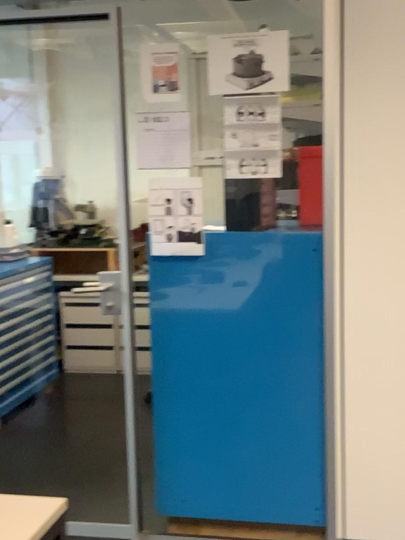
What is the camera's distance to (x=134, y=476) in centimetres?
308

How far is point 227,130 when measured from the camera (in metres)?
2.80

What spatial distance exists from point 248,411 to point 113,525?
2.56 ft

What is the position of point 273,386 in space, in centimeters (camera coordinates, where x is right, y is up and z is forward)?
(28, -45, 293)

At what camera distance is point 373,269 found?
2.77m

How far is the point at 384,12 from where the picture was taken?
264cm

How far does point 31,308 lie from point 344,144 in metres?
2.91

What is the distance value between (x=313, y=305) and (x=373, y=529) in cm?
90

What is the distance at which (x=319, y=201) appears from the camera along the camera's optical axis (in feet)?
9.12

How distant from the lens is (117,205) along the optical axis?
2927mm

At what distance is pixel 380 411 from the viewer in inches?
111

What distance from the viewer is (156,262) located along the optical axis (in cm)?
296

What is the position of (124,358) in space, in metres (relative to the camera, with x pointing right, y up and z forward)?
(-0.30, -0.34, 2.97)

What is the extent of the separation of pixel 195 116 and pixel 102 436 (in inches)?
80.4

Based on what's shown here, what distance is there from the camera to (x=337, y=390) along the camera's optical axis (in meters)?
2.85

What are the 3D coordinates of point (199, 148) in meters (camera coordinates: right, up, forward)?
(-0.01, 0.46, 2.86)
